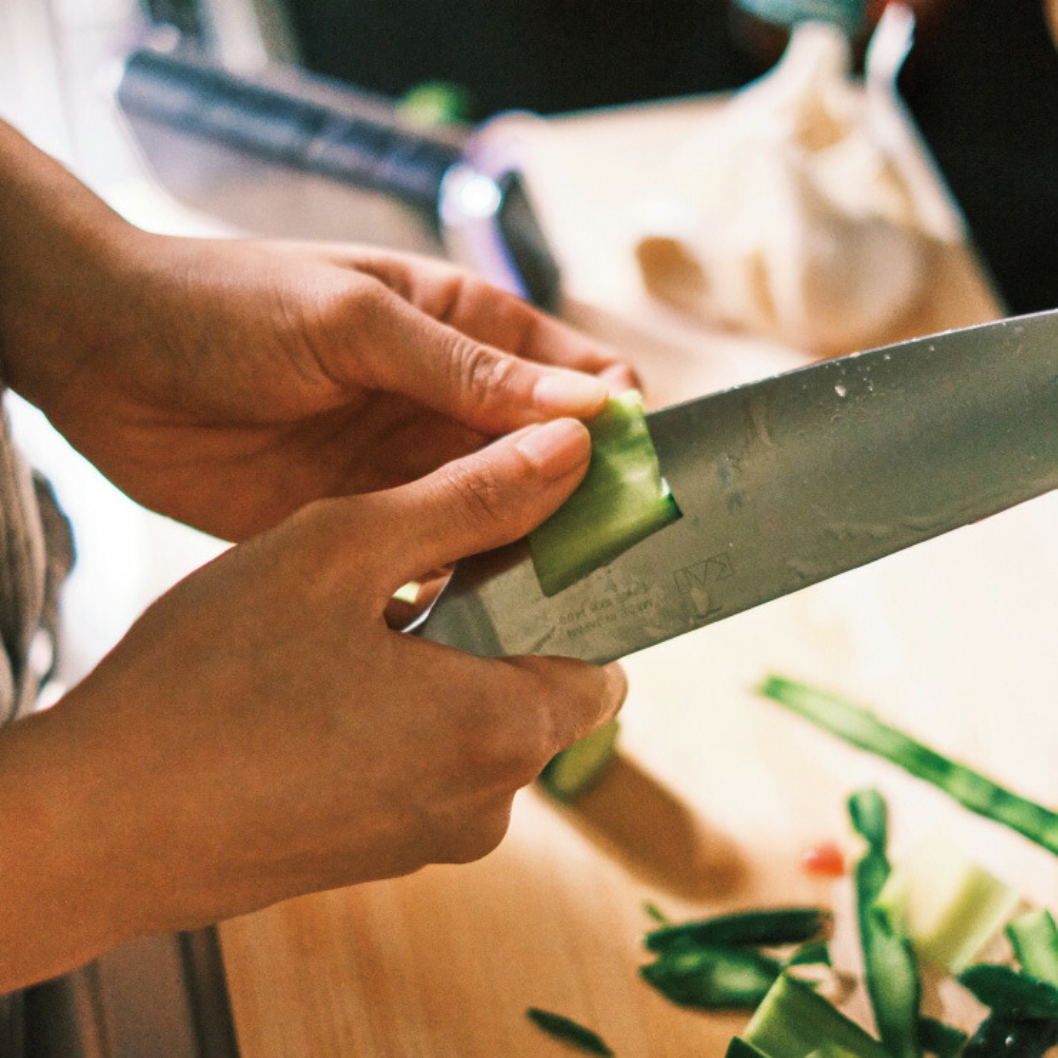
From the camera's point of view, is the black handle in background at (286, 126) or the green vegetable scrap at (917, 759) farther away? Answer: My answer is the black handle in background.
Is the surface at (205, 488) more remote from the camera than the surface at (142, 834)? Answer: yes
Depth ordering question: the surface at (804, 612) in front of the cucumber piece being cut at (605, 499) relative to the camera? Answer: no
Compute the depth of the surface at (248, 589) in camera coordinates. Answer: About 350 mm from the camera.
